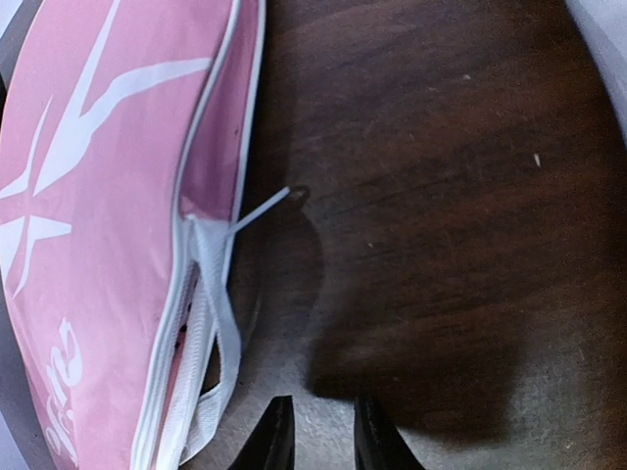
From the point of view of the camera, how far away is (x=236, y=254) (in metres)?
0.104

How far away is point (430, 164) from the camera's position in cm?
8.1

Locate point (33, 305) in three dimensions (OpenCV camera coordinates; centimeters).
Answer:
(-18.5, 4.7, 15.7)

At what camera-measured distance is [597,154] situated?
64 millimetres

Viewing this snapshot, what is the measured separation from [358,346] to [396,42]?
0.087 m

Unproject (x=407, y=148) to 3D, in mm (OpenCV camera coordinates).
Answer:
(23, -22, 83)

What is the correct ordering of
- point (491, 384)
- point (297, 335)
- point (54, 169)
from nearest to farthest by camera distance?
point (491, 384)
point (297, 335)
point (54, 169)

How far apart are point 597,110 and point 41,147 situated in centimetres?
25.1

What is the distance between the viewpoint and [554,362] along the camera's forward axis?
72 mm

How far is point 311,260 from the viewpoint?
95 millimetres

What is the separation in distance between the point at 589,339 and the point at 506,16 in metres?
0.093

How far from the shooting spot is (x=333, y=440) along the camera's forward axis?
98mm

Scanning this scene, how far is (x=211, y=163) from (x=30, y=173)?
0.500 feet

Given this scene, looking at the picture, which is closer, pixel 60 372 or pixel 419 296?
pixel 419 296

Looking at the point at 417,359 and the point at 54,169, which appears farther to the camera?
the point at 54,169

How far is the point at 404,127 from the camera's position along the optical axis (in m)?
0.082

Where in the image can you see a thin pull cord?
(265, 206)

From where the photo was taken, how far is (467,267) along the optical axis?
0.080 m
